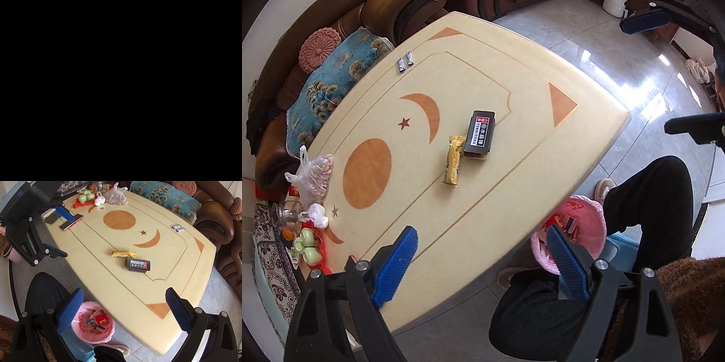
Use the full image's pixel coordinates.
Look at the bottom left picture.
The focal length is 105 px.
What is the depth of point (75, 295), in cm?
9.2
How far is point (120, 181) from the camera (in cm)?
130.5
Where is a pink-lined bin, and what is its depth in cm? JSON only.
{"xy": [84, 335], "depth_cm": 46.8}
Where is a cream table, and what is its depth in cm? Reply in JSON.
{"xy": [185, 280], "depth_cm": 42.9}
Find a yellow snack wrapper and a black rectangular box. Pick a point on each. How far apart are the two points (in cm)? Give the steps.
Yellow snack wrapper: at (124, 254), depth ≈ 45.1 cm
Black rectangular box: at (138, 264), depth ≈ 43.3 cm
Difference in the image plane ≈ 7.5 cm
Depth difference = 45.1 − 43.3 = 1.8 cm
Straight-line distance = √(difference in the image plane² + depth difference²) = √(7.5² + 1.8²) = 7.7 cm
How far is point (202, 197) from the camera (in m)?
0.96
